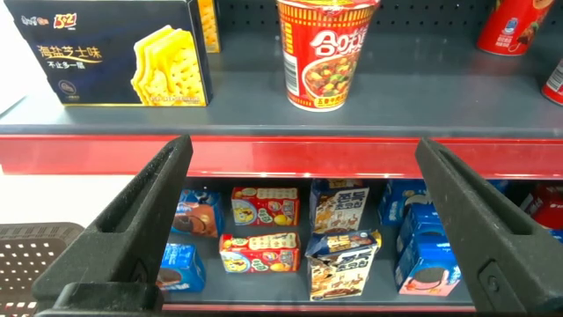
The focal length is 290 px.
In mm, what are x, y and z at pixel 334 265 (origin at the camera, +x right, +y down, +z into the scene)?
(91, 177, 491)

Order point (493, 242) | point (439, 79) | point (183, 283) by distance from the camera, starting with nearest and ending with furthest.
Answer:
point (493, 242) → point (439, 79) → point (183, 283)

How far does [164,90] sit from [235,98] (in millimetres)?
75

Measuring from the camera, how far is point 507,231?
0.264 feet

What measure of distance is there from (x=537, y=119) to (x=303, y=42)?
0.843 ft

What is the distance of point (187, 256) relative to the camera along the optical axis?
534 millimetres

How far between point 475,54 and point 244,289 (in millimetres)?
581

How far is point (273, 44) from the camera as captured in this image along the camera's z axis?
0.450 meters

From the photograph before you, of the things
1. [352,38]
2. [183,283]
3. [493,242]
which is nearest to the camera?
[493,242]

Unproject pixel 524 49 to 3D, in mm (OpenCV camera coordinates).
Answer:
(357, -165, 417)

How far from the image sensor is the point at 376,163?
11.26 inches

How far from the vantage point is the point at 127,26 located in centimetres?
25.9

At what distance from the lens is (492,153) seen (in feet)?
0.915

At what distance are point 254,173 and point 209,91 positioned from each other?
0.350 ft

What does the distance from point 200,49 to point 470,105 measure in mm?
294

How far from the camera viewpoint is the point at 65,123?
28.9 cm

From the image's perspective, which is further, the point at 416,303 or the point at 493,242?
the point at 416,303

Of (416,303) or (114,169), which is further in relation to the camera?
(416,303)

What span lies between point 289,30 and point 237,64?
6.09 inches

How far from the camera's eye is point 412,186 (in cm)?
62.2

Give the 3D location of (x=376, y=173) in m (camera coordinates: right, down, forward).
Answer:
(0.096, 0.011, 0.290)

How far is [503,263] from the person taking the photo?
0.074m

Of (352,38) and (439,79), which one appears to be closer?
(352,38)
